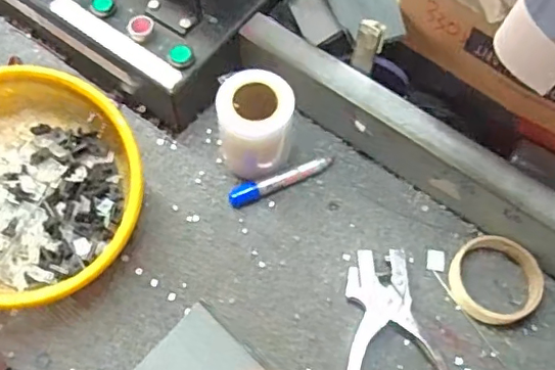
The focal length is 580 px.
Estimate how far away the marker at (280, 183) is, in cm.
65.2
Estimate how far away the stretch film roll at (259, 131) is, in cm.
62.8
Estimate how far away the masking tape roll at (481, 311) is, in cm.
59.0
